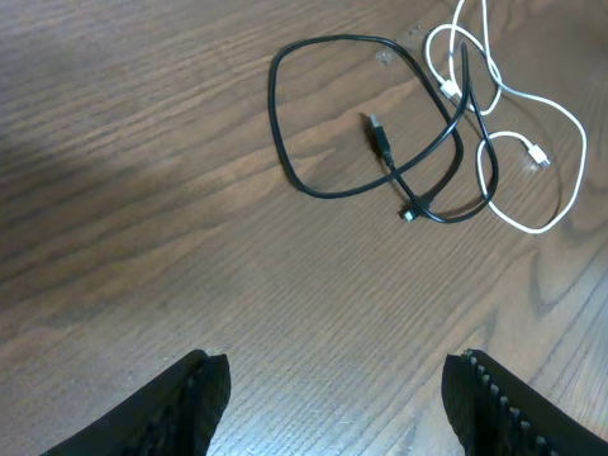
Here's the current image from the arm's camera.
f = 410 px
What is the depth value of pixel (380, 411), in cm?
Estimated at 26.2cm.
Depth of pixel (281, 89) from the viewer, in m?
Its depth is about 0.309m.
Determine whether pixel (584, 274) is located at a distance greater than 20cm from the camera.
yes
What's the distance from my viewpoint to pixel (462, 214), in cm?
That's 33.8cm.
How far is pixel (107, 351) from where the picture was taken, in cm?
Looks like 22.0cm.
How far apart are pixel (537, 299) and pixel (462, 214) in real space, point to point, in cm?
Around 10.1cm.
